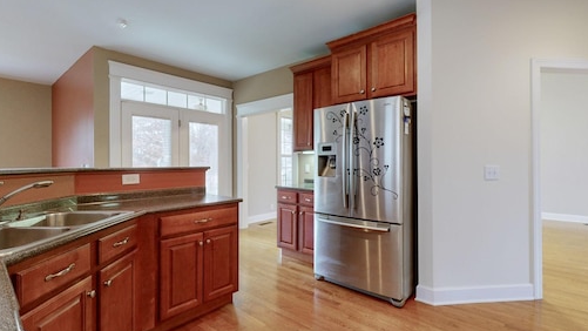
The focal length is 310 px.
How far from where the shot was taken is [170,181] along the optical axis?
2.74 meters

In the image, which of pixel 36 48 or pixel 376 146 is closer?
pixel 376 146

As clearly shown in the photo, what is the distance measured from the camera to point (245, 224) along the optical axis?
543cm

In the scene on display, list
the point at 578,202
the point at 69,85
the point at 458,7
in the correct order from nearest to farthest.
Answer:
1. the point at 458,7
2. the point at 69,85
3. the point at 578,202

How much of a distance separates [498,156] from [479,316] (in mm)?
1251

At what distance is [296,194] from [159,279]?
6.01 ft

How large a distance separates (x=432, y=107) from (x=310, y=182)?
2.29m

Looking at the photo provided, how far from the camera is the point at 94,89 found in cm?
368

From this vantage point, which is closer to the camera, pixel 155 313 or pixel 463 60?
pixel 155 313

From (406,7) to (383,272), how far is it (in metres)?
2.34

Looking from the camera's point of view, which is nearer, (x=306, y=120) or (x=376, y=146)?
(x=376, y=146)

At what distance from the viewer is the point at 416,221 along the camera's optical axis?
265 cm

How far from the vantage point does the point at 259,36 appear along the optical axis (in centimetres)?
341

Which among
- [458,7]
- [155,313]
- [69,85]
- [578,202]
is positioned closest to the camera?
[155,313]

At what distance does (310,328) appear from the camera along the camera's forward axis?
2.16 meters

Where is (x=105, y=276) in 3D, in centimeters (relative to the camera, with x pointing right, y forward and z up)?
(-96, 160, -57)

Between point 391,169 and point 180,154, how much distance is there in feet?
10.8

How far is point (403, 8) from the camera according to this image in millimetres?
2733

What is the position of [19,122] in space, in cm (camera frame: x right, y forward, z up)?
(-419, 480, 66)

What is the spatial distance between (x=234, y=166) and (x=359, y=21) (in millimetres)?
3135

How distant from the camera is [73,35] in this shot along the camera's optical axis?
3.35 m

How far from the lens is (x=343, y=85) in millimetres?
3028

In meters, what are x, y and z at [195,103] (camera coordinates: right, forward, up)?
(-1.53, 4.80, 0.96)
